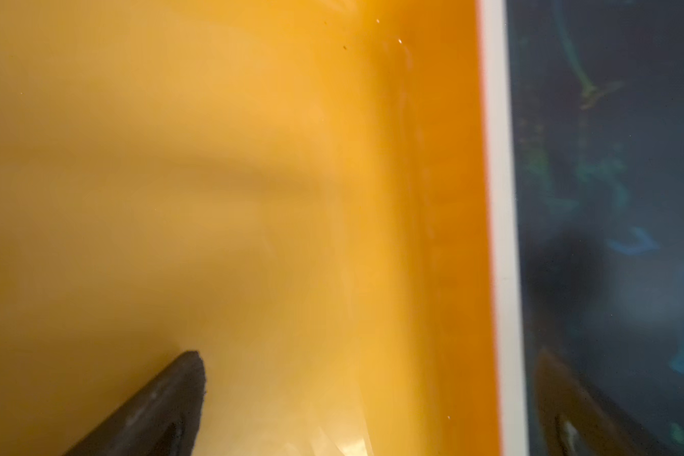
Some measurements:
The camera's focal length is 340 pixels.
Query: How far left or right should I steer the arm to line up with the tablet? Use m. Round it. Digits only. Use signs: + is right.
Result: 0.10
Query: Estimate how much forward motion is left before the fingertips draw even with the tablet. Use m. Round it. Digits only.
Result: 0.07
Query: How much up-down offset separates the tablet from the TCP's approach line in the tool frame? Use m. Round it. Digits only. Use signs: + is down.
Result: -0.09
